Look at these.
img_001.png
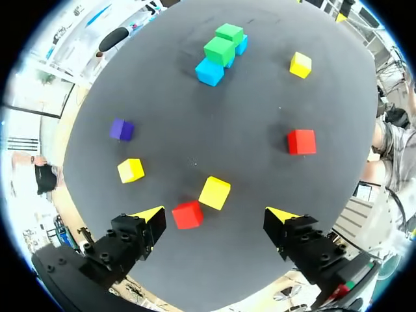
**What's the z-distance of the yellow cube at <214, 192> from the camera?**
0.16 meters

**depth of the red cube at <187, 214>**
0.16 meters

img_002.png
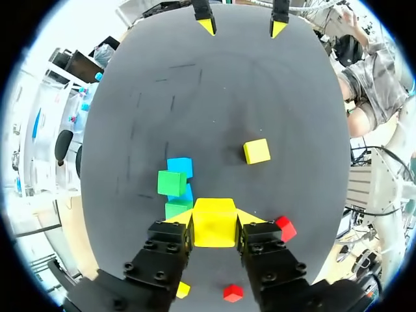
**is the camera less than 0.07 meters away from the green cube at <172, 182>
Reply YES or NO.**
NO

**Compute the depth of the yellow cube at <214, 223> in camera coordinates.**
0.09 meters

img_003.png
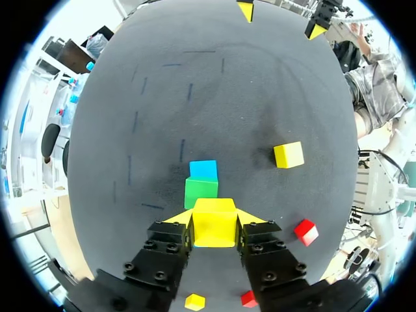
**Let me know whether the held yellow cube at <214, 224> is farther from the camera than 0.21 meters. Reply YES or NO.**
NO

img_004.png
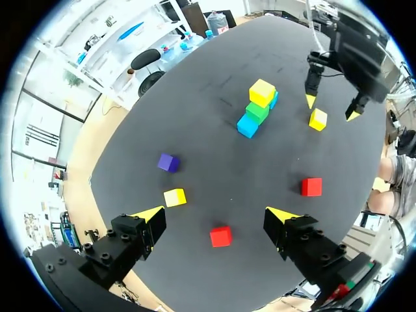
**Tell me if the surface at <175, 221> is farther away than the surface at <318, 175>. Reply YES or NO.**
YES

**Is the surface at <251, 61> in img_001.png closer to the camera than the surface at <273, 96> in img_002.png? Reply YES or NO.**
YES

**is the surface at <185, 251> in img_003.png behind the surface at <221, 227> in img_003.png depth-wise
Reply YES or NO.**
NO

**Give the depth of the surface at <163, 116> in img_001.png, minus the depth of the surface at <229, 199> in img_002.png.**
0.09 meters

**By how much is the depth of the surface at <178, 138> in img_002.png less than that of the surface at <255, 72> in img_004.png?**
0.07 meters

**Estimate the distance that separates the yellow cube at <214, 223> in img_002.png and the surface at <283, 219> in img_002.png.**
0.16 meters

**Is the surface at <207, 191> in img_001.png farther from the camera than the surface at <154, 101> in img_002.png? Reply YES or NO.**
NO

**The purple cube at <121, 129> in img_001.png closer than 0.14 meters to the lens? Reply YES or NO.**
NO

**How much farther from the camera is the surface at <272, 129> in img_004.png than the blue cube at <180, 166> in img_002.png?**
0.06 meters

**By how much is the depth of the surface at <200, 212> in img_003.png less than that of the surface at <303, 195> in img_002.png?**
0.11 meters

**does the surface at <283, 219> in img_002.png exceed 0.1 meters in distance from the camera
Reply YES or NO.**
YES

